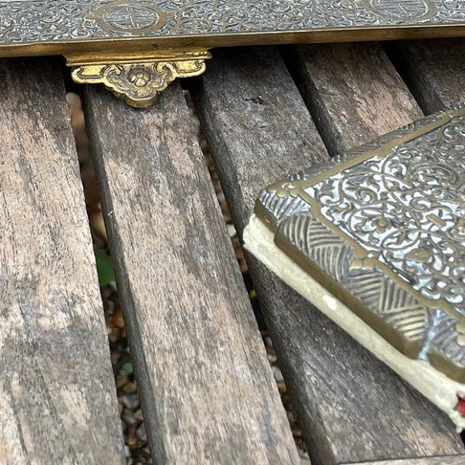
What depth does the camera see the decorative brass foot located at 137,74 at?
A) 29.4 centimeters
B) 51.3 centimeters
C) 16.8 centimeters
B
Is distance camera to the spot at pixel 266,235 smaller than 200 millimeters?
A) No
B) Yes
A
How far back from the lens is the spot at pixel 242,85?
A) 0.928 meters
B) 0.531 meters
B
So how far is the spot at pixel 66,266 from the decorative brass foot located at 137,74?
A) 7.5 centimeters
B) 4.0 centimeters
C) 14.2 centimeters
A
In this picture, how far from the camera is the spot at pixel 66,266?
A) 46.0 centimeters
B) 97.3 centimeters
A
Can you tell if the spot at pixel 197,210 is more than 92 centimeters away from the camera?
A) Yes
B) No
B
